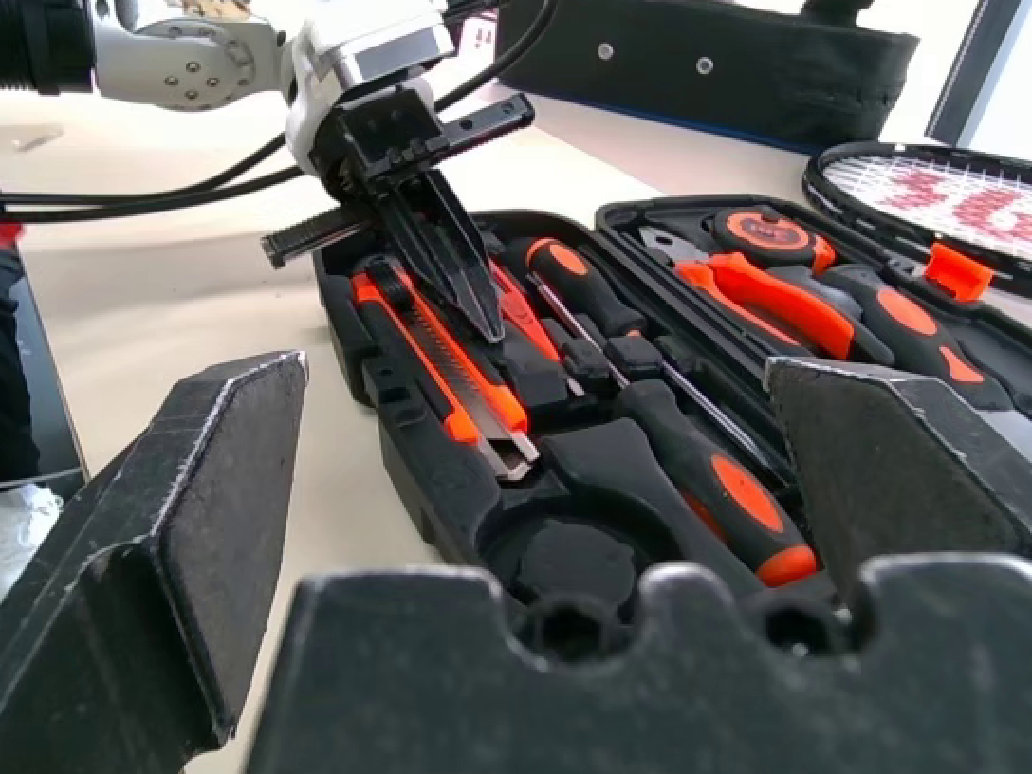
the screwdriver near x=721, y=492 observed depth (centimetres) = 23.1
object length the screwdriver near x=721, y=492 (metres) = 0.088
